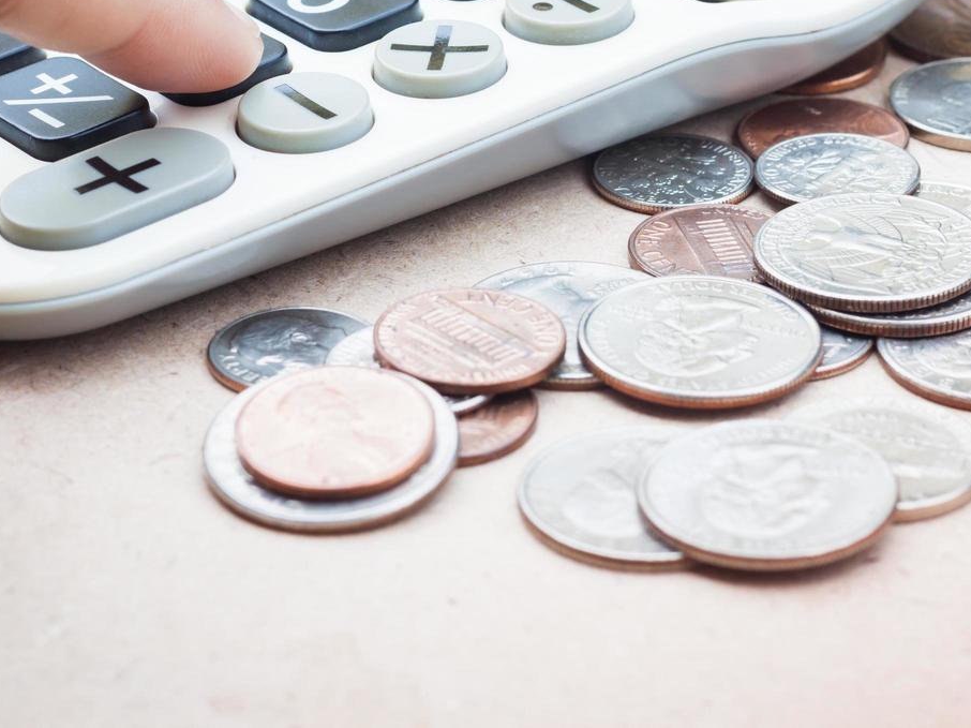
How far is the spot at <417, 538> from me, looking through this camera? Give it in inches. Close to 9.7 in.
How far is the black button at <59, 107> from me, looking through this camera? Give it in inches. Close to 11.0 in.
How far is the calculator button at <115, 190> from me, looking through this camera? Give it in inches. Close to 10.5 in.
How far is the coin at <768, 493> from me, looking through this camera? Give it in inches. Close to 9.7 in.
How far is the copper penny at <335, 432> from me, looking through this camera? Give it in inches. Close to 9.9 in.
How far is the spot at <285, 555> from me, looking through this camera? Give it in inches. Close to 9.6 in.
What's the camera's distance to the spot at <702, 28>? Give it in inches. Roughly 11.7 in.
